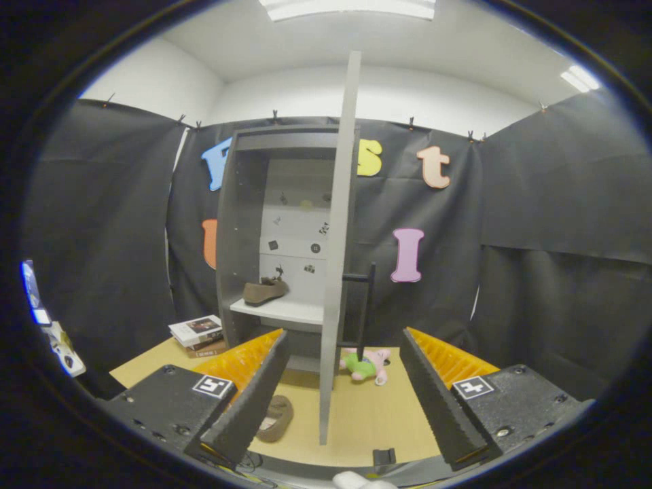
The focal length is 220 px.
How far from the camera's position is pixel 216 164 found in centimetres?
114.0

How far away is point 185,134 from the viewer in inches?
43.30

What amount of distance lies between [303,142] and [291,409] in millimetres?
922

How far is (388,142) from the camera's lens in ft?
3.510

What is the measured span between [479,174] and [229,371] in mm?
1432

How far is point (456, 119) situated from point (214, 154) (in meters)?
1.536

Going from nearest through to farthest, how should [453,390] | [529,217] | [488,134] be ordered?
1. [453,390]
2. [529,217]
3. [488,134]

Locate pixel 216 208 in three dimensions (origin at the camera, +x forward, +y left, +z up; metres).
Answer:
(1.137, 0.616, 0.233)

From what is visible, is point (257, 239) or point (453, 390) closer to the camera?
point (453, 390)

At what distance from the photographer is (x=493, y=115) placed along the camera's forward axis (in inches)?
37.86

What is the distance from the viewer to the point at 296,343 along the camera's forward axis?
77.2 centimetres

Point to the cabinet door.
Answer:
(337,272)

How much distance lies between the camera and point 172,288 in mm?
1139

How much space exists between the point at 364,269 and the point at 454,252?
507 millimetres

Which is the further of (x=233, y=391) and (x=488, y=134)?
(x=488, y=134)

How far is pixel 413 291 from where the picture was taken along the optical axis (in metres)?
1.094

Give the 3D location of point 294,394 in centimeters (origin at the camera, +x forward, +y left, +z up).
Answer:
(59.0, 12.3, -58.6)

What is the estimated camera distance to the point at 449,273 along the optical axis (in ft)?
3.487
